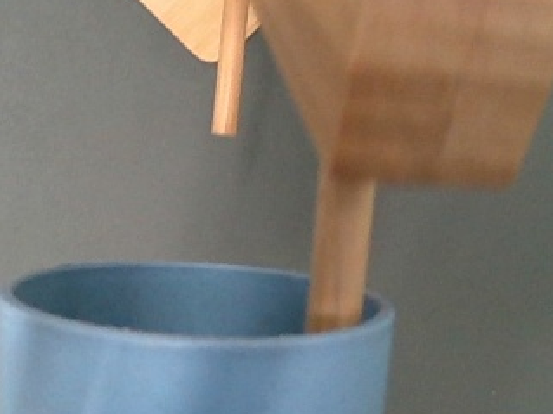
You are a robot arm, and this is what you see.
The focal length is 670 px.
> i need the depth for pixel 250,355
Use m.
about 0.093 meters
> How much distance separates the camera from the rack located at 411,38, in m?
about 0.078 meters
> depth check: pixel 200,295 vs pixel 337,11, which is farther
pixel 200,295
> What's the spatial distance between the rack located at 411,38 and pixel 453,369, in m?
about 0.564 meters
